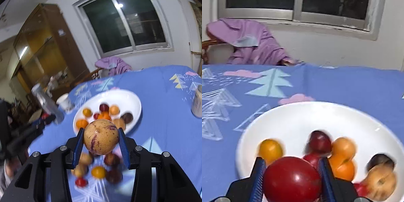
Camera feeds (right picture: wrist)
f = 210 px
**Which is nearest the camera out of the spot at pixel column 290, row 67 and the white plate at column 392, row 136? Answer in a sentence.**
Of the two, the spot at pixel column 290, row 67 and the white plate at column 392, row 136, the one nearest the camera is the white plate at column 392, row 136.

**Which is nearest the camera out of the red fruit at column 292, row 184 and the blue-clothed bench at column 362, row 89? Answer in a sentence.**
Of the two, the red fruit at column 292, row 184 and the blue-clothed bench at column 362, row 89, the one nearest the camera is the red fruit.

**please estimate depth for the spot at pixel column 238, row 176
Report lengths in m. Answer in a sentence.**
The spot at pixel column 238, row 176 lies at roughly 0.270 meters from the camera.

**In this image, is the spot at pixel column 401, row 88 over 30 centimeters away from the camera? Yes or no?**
yes

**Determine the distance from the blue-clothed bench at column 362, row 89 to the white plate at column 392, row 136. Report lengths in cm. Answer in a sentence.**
The distance separating the blue-clothed bench at column 362, row 89 and the white plate at column 392, row 136 is roughly 23.1 centimeters.

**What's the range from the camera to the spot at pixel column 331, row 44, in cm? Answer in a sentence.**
The camera sees the spot at pixel column 331, row 44 at a depth of 141.5 centimeters.

